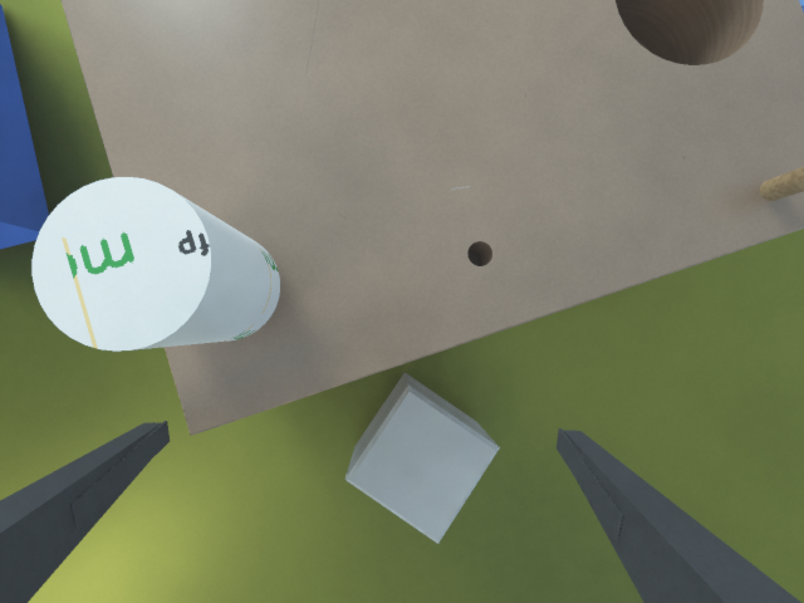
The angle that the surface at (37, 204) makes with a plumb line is 0°.
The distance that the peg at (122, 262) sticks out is 4 cm.
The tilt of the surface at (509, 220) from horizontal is 0°.
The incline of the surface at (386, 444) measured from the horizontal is 0°.
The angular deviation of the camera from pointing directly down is 4°.
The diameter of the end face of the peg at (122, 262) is 3 cm.
